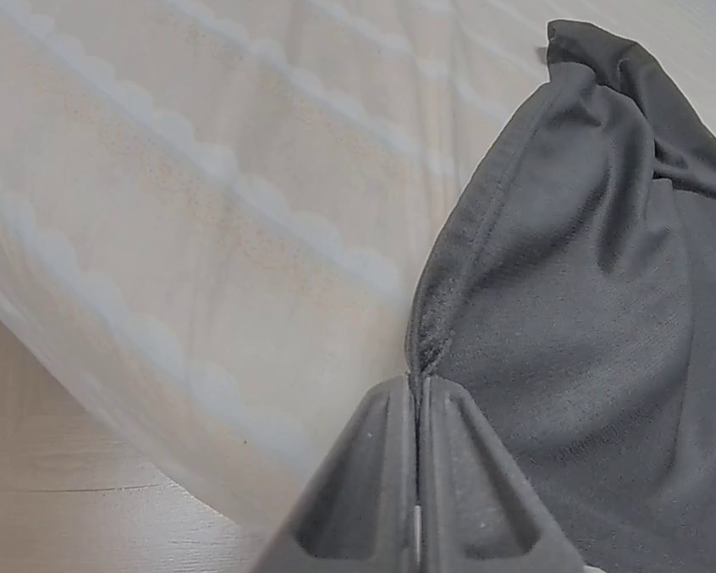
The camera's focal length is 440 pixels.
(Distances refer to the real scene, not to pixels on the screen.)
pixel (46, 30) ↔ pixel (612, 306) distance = 33.6cm
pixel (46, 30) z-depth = 19.3cm
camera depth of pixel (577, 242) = 20.8cm
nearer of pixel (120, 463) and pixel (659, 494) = pixel (659, 494)
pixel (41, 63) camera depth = 18.5cm
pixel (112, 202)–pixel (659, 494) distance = 26.2cm
